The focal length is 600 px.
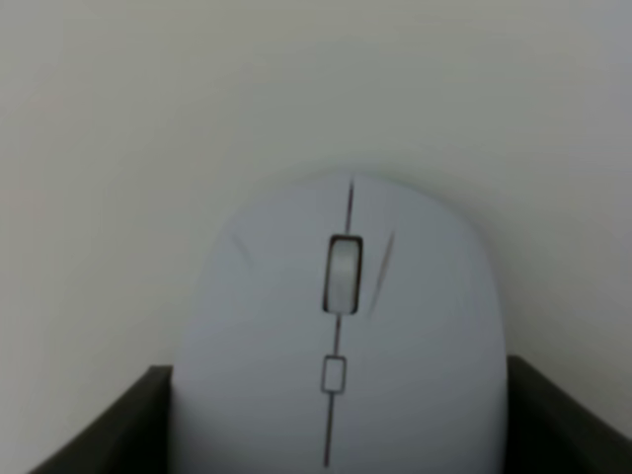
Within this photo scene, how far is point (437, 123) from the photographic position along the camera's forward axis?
0.158m

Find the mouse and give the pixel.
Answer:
(342, 325)

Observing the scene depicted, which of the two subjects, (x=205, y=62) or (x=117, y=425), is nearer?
(x=117, y=425)

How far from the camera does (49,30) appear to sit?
165 millimetres

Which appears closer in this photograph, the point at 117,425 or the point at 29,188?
the point at 117,425

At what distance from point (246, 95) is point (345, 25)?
0.033 m

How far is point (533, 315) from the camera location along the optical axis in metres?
0.150

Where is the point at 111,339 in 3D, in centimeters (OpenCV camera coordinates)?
(-5.2, 2.5, 15.1)

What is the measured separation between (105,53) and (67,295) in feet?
0.214

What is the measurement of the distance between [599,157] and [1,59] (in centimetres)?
16.1

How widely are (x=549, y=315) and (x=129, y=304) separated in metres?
0.105

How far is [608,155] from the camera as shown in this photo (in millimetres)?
156

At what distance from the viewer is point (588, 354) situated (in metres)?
0.148

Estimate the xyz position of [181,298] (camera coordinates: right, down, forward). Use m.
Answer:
(-0.035, 0.015, 0.152)

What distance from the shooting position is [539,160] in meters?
0.156

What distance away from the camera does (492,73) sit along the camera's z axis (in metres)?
0.160

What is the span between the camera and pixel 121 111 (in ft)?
0.527
